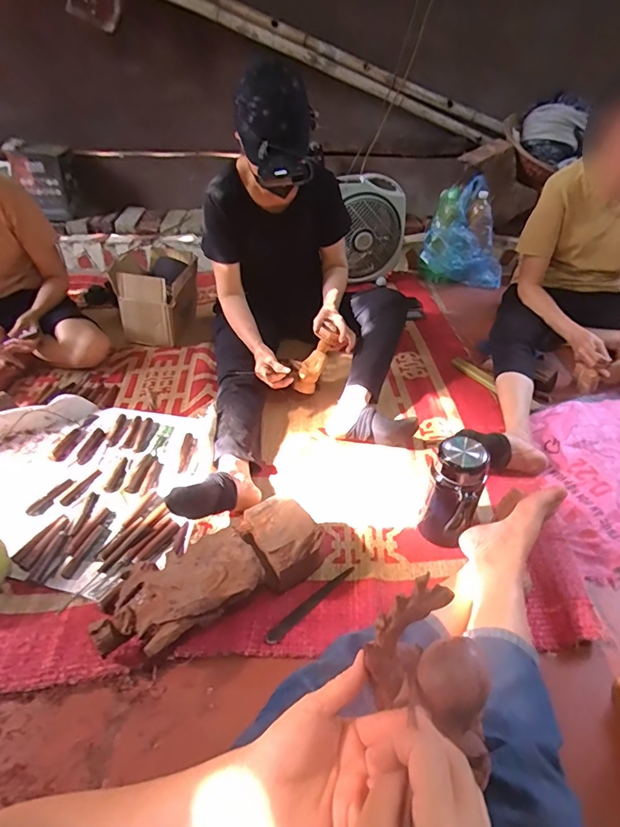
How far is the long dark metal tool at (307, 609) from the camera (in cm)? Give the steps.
Edge pixels: (267, 644), (347, 568)
True size parallel to the image plane ≈ 19.4 cm
Size in pixels = √((347 − 267)² + (644 − 568)²) = 110 px
Focal length ≈ 450 px
Depth = focal length × true size / size in pixels = 450 × 19.4 / 110 = 79.4 cm
